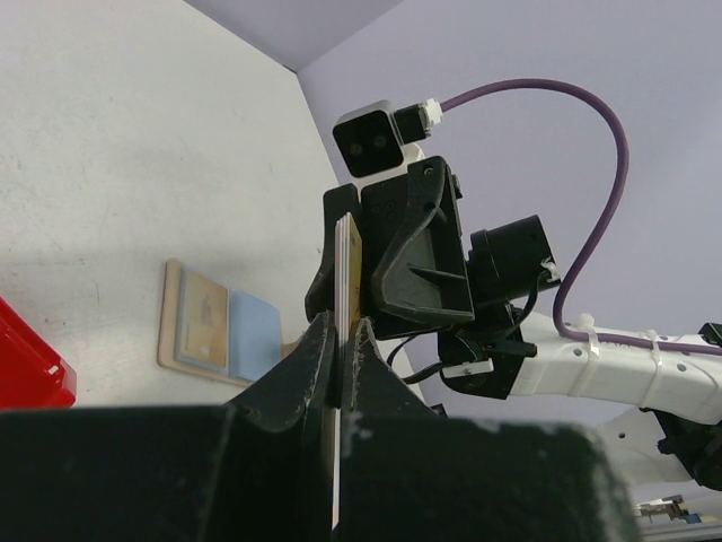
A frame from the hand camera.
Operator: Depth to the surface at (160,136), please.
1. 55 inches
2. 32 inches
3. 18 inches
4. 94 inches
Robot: 3
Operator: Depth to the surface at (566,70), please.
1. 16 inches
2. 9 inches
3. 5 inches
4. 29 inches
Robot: 4
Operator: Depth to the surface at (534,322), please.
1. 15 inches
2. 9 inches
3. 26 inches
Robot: 1
